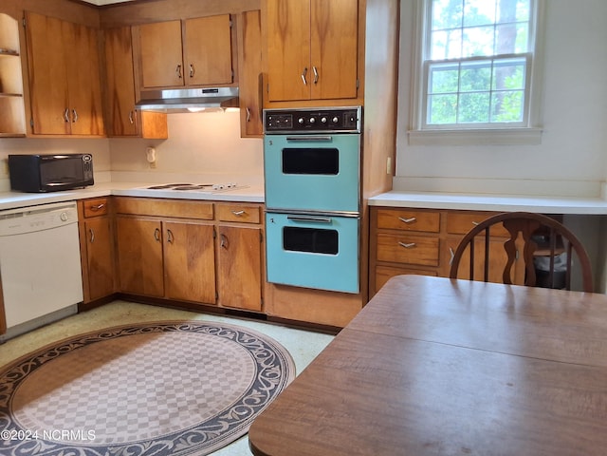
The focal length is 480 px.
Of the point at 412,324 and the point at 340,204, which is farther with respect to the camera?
the point at 340,204

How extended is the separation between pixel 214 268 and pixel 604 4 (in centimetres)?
301

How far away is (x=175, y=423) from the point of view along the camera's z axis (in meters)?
2.18

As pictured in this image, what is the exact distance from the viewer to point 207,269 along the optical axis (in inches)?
139

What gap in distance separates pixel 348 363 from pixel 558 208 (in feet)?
6.89

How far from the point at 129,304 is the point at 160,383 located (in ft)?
4.86

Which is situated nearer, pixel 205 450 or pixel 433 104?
pixel 205 450

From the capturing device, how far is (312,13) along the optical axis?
9.43 ft

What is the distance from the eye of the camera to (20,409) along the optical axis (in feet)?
7.61

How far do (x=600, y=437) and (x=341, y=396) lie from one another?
42cm

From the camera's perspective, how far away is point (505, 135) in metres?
3.21

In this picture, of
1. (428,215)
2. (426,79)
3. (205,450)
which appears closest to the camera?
(205,450)

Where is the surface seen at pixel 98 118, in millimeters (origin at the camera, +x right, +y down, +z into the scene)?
(-1710, -912, 4016)

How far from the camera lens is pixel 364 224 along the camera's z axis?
2.97 m

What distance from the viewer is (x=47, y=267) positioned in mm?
3293

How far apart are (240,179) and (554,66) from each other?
239 centimetres

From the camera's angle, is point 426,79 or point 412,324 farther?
point 426,79

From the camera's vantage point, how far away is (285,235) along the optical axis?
317cm

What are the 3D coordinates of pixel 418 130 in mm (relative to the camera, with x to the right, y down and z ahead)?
(820, -692, 3432)

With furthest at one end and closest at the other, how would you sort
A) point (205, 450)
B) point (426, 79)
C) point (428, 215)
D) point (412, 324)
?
point (426, 79) > point (428, 215) > point (205, 450) > point (412, 324)

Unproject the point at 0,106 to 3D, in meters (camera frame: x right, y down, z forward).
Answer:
(-2.18, -0.87, 3.47)

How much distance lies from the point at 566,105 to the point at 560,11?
58cm

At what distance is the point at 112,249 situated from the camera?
3.83m
